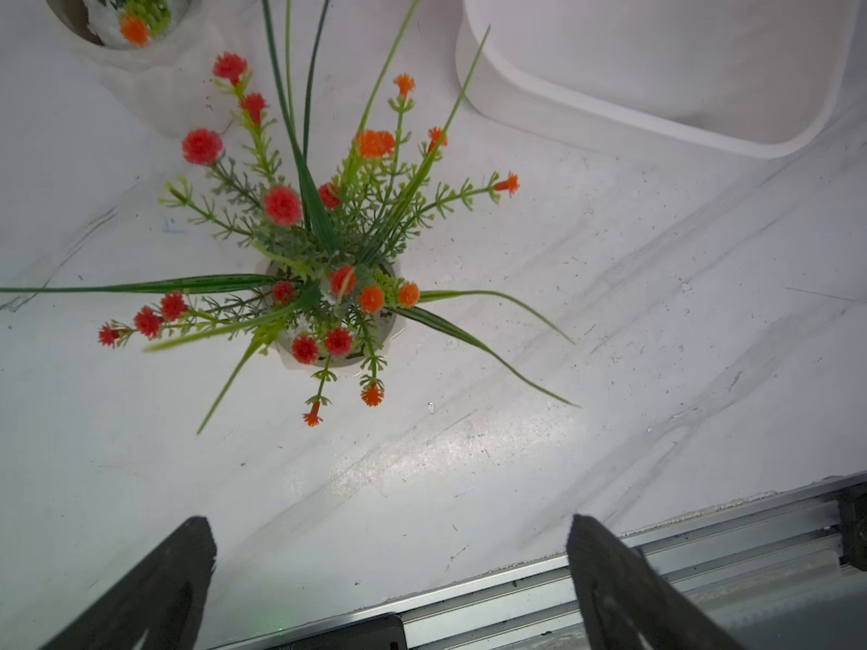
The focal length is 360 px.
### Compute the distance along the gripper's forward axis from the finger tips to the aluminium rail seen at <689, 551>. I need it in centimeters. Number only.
13.9

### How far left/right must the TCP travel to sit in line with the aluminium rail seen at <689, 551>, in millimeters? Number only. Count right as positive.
+272

